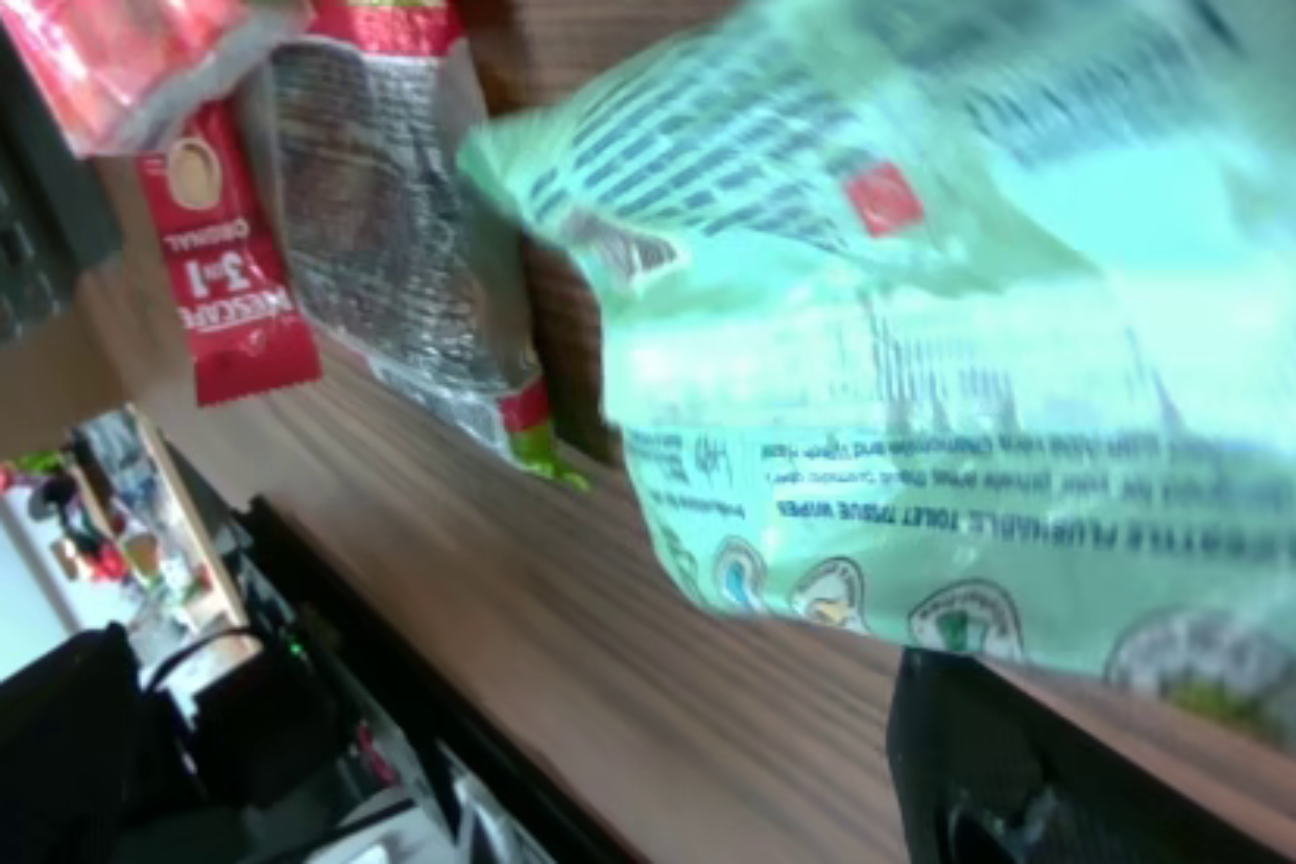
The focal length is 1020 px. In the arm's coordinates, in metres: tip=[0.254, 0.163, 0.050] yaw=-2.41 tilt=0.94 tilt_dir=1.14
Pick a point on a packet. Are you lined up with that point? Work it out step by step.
Packet: pixel (142, 1)
Where the gripper would land if lowered straight down: (929, 366)
Error right in the picture ≈ -0.136 m
Error up in the picture ≈ 0.008 m
Picture right, in the arm's axes = (cos(yaw), sin(yaw)) = (cos(-2.41), sin(-2.41)) = (-0.744, -0.668)
Picture up, in the arm's axes = (-sin(yaw), cos(yaw)) = (0.668, -0.744)
Move = error right × picture right + error up × picture up = -0.136 × (-0.744, -0.668) + 0.008 × (0.668, -0.744) = (0.107, 0.085) m
New position = tip + move = (0.254, 0.163) + (0.107, 0.085) = (0.361, 0.248) m
Distance to move = √(0.107² + 0.085²) = 0.137 m
Lined up (within 0.02 m)? 0.137 ≥ 0.02, so no
